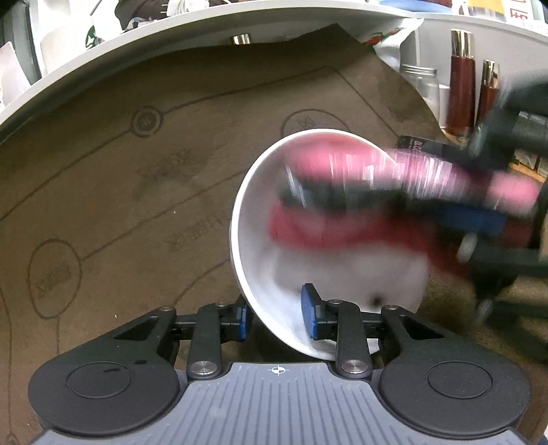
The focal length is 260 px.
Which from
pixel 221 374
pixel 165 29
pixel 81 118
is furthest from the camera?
pixel 81 118

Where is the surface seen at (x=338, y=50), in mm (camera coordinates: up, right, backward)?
(325, 105, -359)

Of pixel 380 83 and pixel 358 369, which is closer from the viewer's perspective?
pixel 358 369

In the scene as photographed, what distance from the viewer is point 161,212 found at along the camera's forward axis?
0.267 metres

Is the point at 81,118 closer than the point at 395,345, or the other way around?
the point at 395,345

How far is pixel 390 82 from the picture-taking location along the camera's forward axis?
33.8 cm

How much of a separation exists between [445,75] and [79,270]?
25.97 inches

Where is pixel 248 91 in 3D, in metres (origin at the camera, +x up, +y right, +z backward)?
(0.199, -0.043, -0.318)

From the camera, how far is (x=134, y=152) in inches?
10.23

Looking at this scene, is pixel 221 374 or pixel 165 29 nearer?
pixel 221 374

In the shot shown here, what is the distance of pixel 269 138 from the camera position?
1.045 feet

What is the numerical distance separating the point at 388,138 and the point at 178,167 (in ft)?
0.963

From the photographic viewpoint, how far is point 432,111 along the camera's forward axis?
32.8cm

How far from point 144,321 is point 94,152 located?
266 millimetres

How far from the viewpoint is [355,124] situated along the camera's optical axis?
340 millimetres

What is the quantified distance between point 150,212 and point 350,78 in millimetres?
366

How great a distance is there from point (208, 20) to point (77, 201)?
0.273 meters

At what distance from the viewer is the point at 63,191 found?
0.224m

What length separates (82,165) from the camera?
0.233 metres

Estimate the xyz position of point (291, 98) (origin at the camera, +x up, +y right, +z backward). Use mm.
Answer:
(198, 17, -337)

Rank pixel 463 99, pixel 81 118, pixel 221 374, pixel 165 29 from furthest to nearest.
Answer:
pixel 463 99 > pixel 81 118 > pixel 165 29 > pixel 221 374

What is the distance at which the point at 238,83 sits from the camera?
1.027 ft

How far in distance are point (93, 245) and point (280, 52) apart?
39.6cm
